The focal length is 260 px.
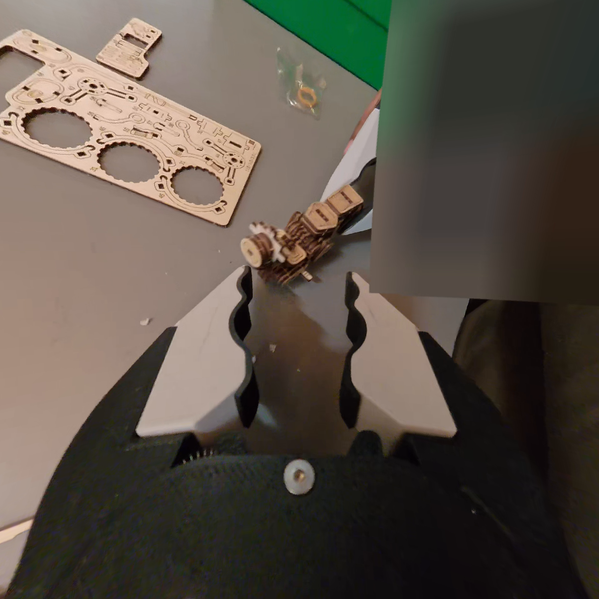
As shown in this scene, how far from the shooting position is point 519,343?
7.63 inches

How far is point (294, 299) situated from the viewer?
17.6 cm

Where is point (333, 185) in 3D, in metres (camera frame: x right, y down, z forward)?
(0.022, -0.073, 0.168)

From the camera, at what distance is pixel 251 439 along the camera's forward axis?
137 mm

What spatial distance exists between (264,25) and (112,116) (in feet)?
0.737

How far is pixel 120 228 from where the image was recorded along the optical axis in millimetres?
154

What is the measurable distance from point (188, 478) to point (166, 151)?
20.0cm

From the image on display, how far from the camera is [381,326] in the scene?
0.308 feet

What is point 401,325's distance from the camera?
0.094 meters

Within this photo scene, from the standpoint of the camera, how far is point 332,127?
26.1 cm

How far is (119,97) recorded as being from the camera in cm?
18.4

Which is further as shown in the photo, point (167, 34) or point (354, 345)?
point (167, 34)

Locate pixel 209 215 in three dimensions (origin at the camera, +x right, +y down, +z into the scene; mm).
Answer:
(-58, -55, 174)

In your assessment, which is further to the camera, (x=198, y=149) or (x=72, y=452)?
(x=198, y=149)

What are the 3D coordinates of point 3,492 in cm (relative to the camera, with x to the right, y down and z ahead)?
(-11.2, 7.4, 10.2)

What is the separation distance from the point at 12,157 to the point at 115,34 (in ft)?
0.464

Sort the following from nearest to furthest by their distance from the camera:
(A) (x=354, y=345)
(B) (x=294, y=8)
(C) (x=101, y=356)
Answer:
(A) (x=354, y=345)
(C) (x=101, y=356)
(B) (x=294, y=8)

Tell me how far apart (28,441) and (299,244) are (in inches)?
5.80

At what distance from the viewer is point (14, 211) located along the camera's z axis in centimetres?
13.8

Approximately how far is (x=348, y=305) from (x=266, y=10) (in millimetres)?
364

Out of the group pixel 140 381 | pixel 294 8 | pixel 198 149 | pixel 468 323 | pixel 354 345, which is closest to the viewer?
pixel 140 381

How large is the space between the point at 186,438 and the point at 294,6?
0.407m

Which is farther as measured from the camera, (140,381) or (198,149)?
(198,149)
